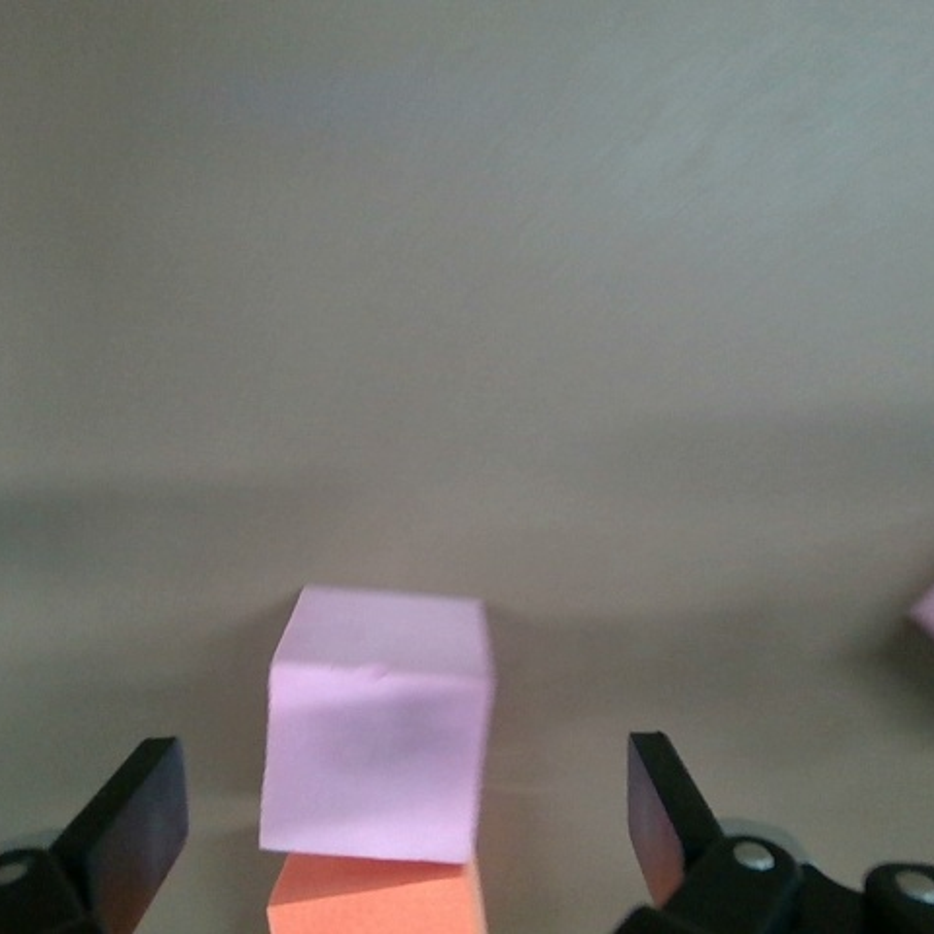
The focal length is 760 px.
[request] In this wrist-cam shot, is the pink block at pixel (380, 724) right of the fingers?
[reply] no
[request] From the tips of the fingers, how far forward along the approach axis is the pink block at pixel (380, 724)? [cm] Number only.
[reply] 3.5
